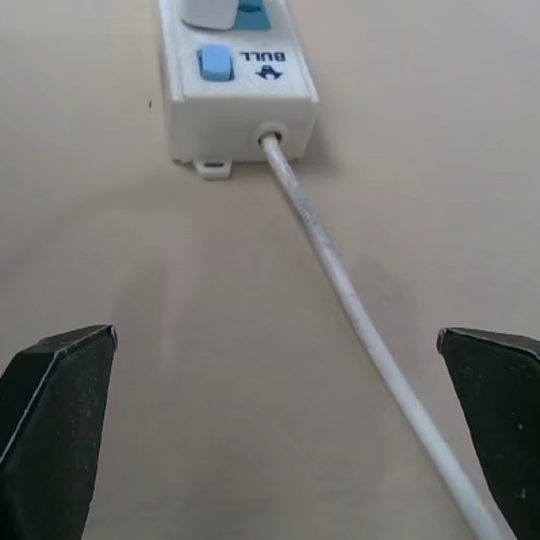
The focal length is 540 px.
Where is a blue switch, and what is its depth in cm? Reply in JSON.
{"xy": [214, 61], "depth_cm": 20.6}
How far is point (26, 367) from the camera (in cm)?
7.2
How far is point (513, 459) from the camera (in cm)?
7.9
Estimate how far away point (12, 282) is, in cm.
19.9
